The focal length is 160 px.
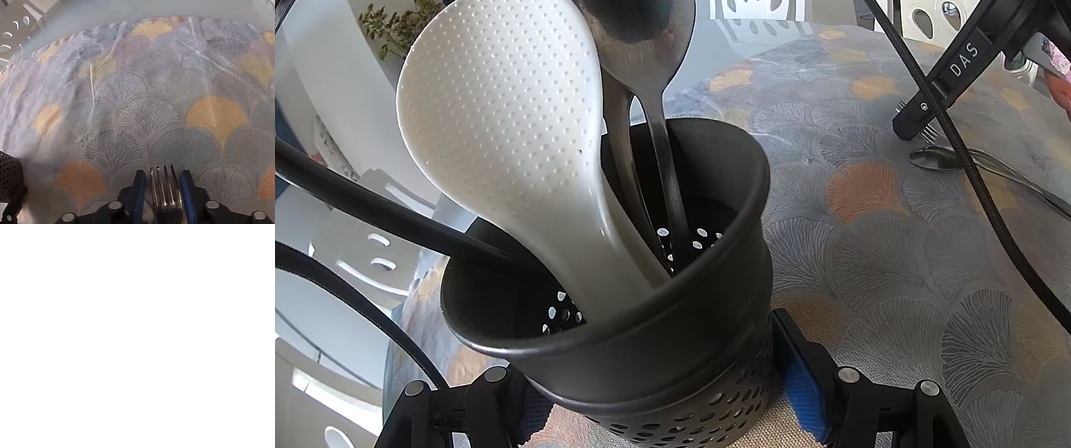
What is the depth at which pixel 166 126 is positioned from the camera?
0.138 meters

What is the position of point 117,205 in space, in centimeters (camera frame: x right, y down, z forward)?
(-1.2, 4.9, 7.3)

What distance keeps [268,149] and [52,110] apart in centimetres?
24.5

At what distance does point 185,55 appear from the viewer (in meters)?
0.169

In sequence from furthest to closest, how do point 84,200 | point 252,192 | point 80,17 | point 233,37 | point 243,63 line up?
point 80,17
point 233,37
point 243,63
point 84,200
point 252,192

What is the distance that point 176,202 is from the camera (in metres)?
0.104

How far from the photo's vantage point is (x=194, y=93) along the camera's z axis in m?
0.146

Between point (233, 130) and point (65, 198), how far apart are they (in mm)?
177

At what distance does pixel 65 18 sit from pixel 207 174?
0.465 meters

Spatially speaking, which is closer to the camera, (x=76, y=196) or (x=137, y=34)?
(x=76, y=196)

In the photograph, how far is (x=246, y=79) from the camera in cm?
13.9

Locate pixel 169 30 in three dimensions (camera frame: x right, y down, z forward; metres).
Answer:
(0.040, -0.114, 0.194)

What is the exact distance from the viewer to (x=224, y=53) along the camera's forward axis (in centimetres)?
15.9

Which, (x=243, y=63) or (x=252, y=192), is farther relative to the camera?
(x=243, y=63)

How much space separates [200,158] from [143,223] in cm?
7.2

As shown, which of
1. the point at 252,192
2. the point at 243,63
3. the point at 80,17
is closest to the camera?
the point at 252,192

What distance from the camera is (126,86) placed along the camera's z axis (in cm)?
16.8

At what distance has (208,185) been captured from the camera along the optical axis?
0.351 feet

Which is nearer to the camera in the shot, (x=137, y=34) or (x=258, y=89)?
(x=258, y=89)

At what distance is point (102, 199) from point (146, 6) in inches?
12.26

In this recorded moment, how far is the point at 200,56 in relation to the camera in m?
0.164

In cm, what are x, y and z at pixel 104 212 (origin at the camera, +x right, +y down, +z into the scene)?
(-1.9, 5.0, 6.8)

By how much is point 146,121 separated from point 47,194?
13.8 centimetres
